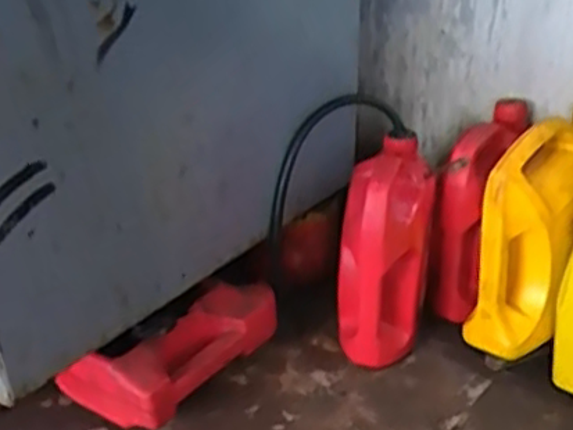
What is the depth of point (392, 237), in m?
1.023
